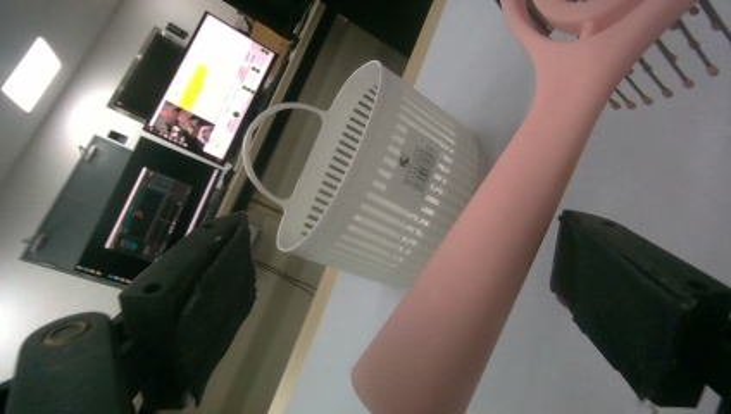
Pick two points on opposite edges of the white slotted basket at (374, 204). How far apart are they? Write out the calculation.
Real size ≈ 13.7 cm
Opposite edges: (295, 252), (413, 90)
Size in the image = sqrt((413 - 295)^2 + (252 - 90)^2) = 200 px
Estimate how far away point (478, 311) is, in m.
0.082
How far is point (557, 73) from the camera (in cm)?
9.6
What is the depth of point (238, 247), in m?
0.086
